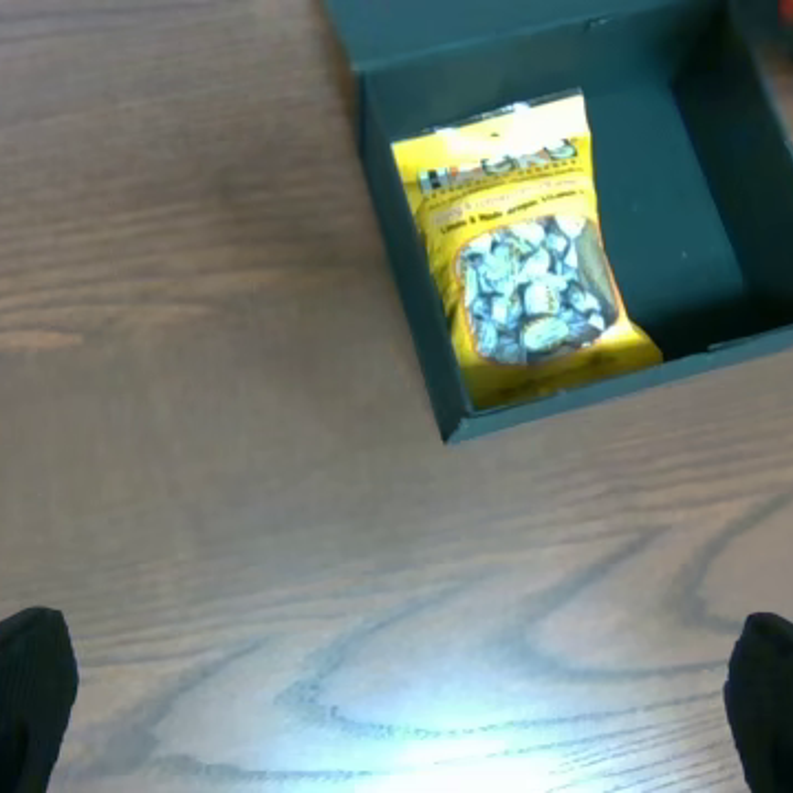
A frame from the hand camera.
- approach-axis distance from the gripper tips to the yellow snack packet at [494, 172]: 34.4 cm
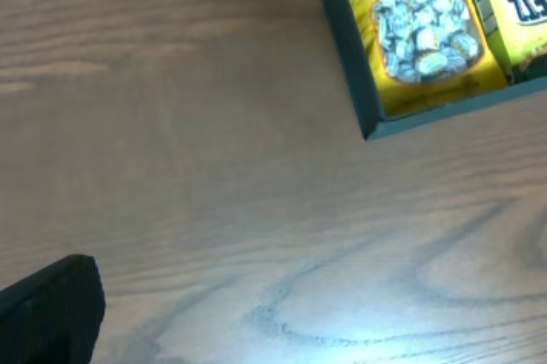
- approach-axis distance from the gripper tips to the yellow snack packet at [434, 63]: 28.0 cm
